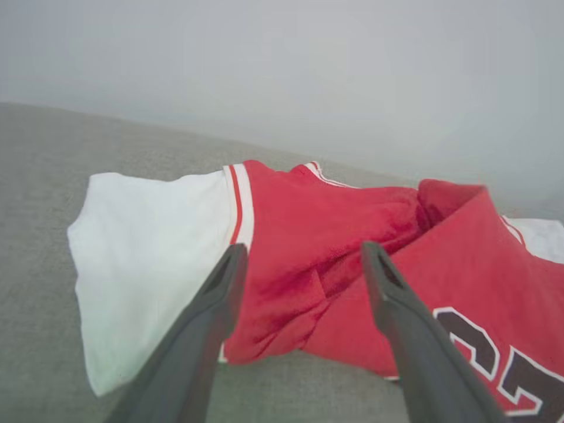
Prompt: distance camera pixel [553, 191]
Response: Approximately 0.534m.

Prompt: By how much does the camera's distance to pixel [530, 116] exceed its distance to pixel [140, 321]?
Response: Approximately 0.252m.

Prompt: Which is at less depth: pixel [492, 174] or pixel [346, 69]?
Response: Pixel [346, 69].

